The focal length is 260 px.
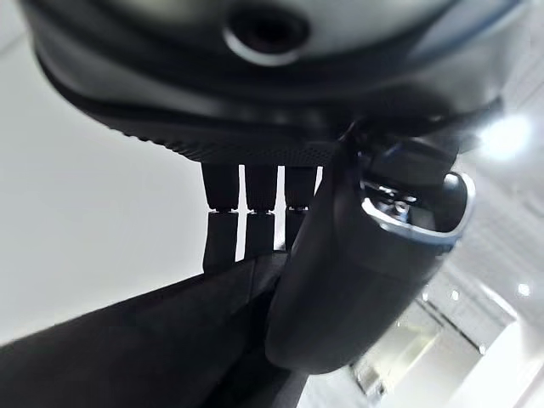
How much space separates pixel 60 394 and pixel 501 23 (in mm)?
106

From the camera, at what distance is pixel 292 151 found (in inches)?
3.08

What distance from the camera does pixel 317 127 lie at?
57 mm

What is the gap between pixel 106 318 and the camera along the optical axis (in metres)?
0.061

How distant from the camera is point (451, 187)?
0.060 meters

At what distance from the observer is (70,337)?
0.184ft

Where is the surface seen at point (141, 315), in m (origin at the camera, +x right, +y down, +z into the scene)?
(-0.035, 0.025, 0.063)

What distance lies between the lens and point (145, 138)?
2.71 inches

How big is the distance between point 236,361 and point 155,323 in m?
0.024

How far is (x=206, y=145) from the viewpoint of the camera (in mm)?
78

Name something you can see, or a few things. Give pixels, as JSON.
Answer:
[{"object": "black cloth", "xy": [161, 339]}]

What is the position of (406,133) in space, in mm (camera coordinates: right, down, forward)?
(25, -17, 54)

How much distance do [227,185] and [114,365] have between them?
85mm

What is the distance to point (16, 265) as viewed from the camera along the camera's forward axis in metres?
0.544

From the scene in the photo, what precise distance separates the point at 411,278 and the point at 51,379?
7.6 centimetres
